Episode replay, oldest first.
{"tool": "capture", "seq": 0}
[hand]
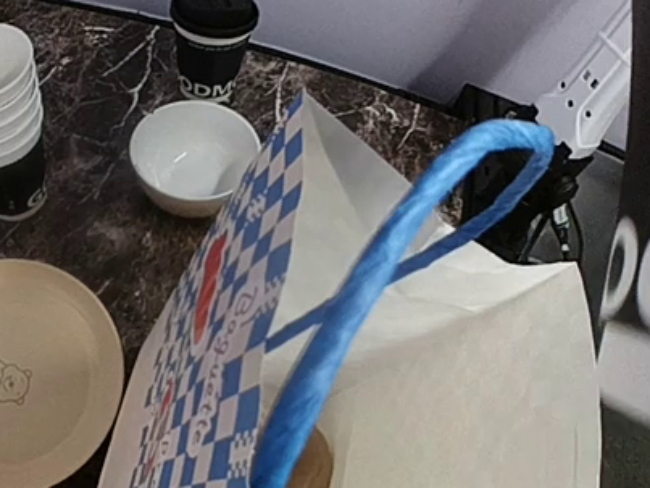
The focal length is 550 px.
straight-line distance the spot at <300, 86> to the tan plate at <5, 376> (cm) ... 45
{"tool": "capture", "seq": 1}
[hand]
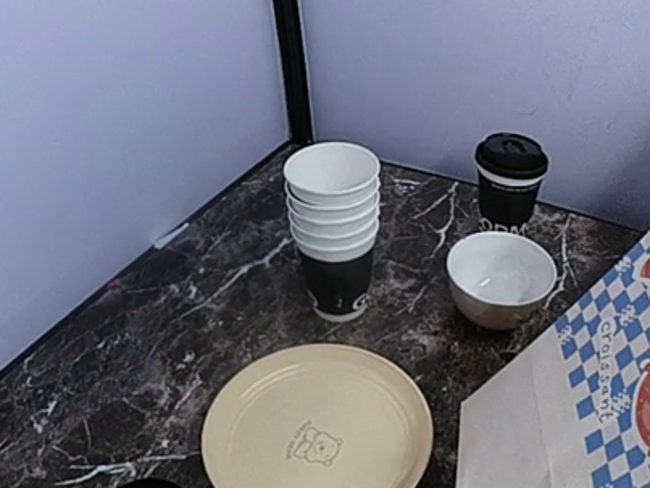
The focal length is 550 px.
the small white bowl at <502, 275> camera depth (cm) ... 60
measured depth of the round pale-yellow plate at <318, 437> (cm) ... 47
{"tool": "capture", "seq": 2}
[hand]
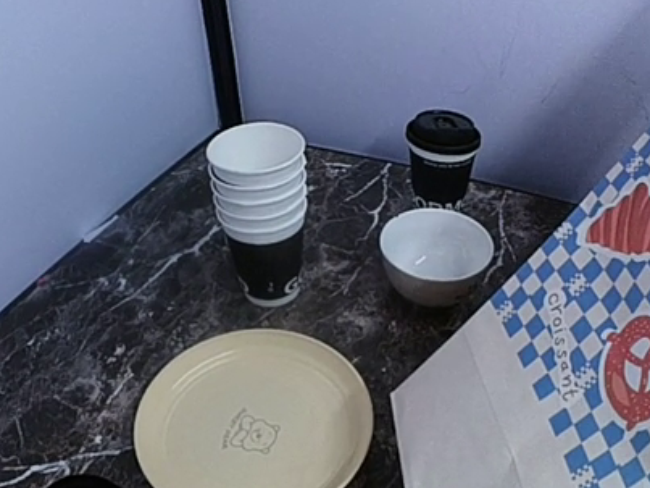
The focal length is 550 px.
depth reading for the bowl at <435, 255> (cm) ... 60
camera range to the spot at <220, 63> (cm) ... 89
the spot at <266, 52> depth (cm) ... 87
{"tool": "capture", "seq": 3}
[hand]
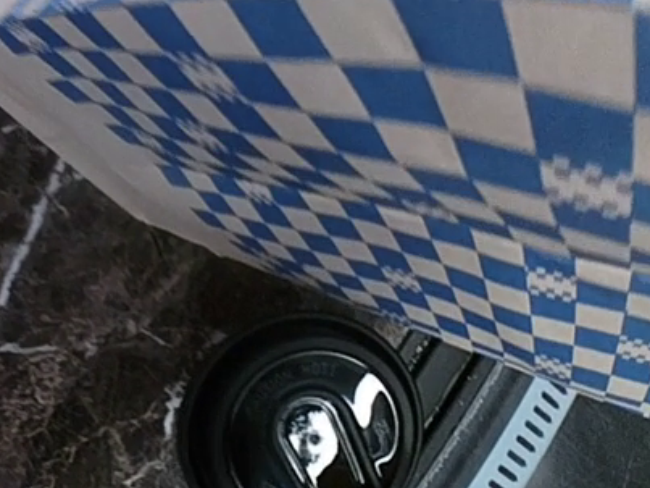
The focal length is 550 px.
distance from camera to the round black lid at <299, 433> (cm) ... 17
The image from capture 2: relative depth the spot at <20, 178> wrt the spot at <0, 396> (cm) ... 11
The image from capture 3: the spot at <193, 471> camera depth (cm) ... 17
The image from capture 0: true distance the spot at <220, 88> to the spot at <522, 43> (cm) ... 39
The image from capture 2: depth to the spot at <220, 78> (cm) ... 91
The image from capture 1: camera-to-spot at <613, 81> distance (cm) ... 66
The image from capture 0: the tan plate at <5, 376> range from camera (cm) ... 38
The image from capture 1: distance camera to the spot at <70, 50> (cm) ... 55
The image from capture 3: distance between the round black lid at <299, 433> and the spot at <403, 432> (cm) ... 4
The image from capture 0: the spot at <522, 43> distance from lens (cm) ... 65
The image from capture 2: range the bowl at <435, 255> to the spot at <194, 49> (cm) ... 52
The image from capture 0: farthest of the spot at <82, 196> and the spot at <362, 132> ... spot at <362, 132>
